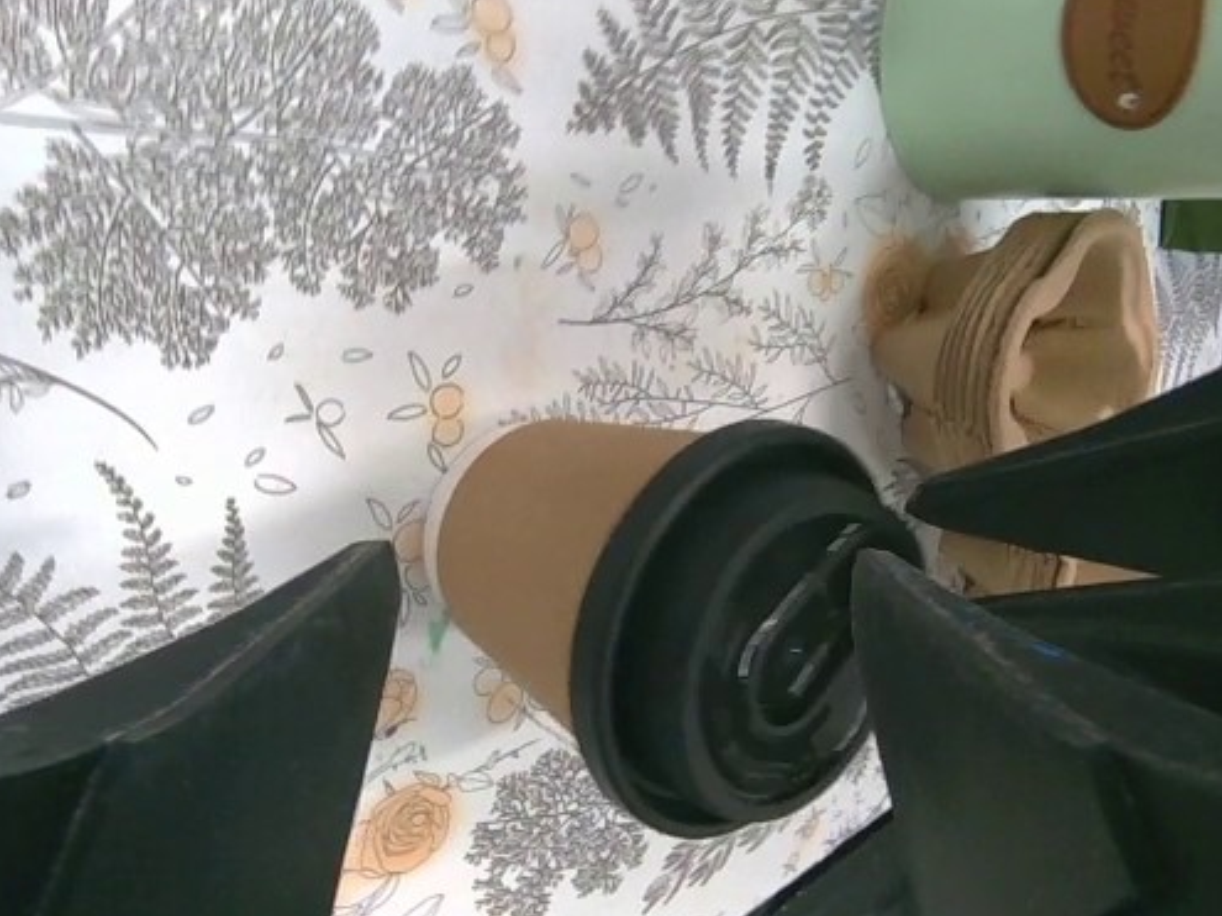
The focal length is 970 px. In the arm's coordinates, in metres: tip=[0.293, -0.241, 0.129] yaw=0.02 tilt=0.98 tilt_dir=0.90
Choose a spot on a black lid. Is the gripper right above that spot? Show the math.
Black lid: at (717, 692)
Going straight down, the gripper lands at: (308, 465)
Gap right in the image ~ 0.028 m
Gap up in the image ~ -0.031 m
Image right, in the arm's axes = (cos(yaw), sin(yaw)) = (cos(0.02), sin(0.02)) = (1.000, 0.020)
Image up, in the arm's axes = (-sin(yaw), cos(yaw)) = (-0.020, 1.000)
Move = gap right * image right + gap up * image up = 0.028 * (1.000, 0.020) + (-0.031) * (-0.020, 1.000) = (0.029, -0.030) m
New position = tip + move = (0.293, -0.241) + (0.029, -0.030) = (0.322, -0.271) m
Distance to move = sqrt(0.029**2 + (-0.030)**2) = 0.042 m
Lined up (within 0.02 m)? 0.042 >= 0.02, so no
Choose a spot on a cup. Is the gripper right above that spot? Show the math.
Cup: at (652, 574)
Going straight down, the gripper lands at: (308, 465)
Gap right in the image ~ 0.021 m
Gap up in the image ~ -0.008 m
Image right, in the arm's axes = (cos(yaw), sin(yaw)) = (cos(0.02), sin(0.02)) = (1.000, 0.020)
Image up, in the arm's axes = (-sin(yaw), cos(yaw)) = (-0.020, 1.000)
Move = gap right * image right + gap up * image up = 0.021 * (1.000, 0.020) + (-0.008) * (-0.020, 1.000) = (0.021, -0.008) m
New position = tip + move = (0.293, -0.241) + (0.021, -0.008) = (0.314, -0.249) m
Distance to move = sqrt(0.021**2 + (-0.008)**2) = 0.022 m
Lined up (within 0.02 m)? 0.022 >= 0.02, so no
